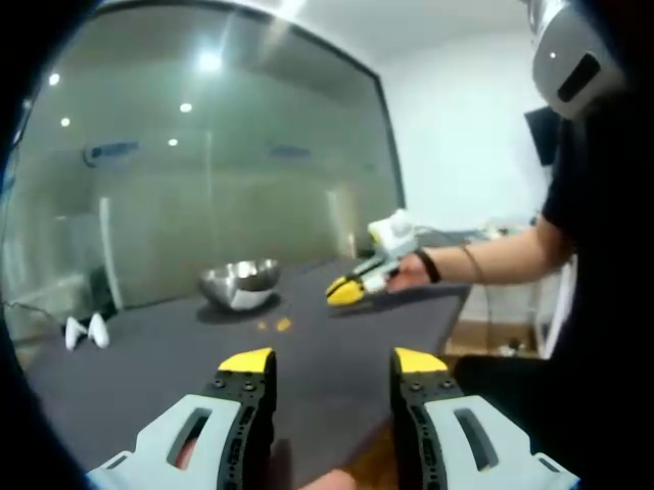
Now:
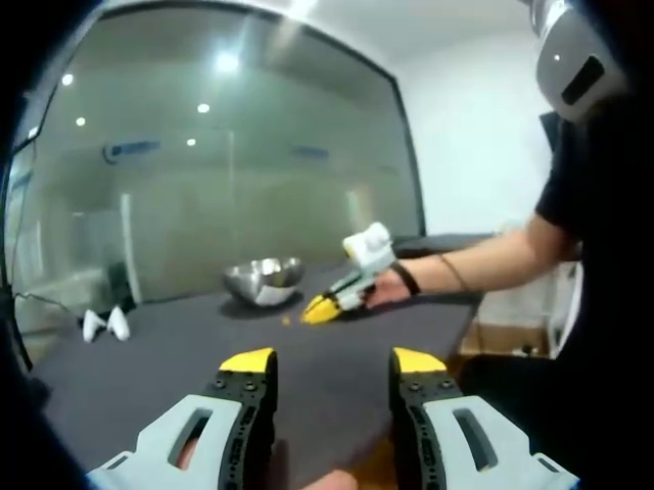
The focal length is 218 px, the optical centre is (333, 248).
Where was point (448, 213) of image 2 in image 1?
[430, 212]
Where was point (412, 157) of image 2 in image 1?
[395, 156]
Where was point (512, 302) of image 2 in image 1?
[496, 298]
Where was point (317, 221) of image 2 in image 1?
[298, 221]
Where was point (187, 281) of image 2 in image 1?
[168, 284]
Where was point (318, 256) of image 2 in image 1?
[299, 257]
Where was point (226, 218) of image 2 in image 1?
[206, 220]
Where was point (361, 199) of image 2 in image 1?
[341, 198]
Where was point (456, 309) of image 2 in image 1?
[438, 311]
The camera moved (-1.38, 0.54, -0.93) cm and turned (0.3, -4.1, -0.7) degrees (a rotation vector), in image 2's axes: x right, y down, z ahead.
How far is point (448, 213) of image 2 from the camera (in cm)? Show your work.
Same point in image 1: (430, 212)
Lens distortion: too large to triangulate
Depth by eye: about 148.8 cm
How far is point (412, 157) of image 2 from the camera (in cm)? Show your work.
Same point in image 1: (395, 156)
Lens distortion: too large to triangulate
Depth by eye: about 156.3 cm
